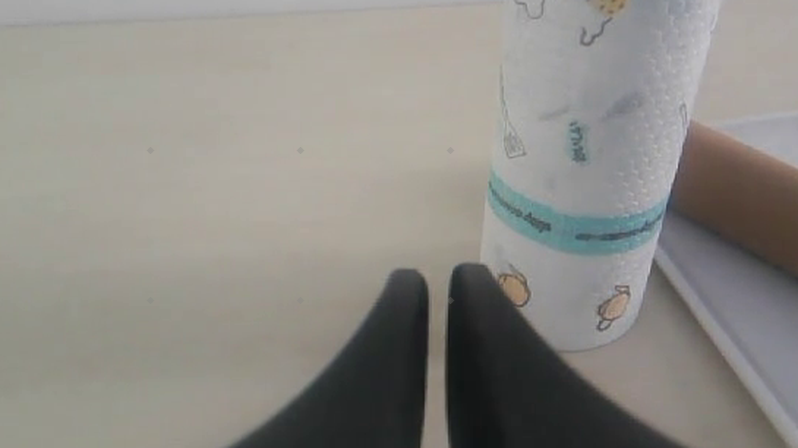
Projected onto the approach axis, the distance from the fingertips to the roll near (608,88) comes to 16 cm.
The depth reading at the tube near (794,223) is 36 cm.
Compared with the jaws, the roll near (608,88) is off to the right.
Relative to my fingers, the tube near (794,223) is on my right.
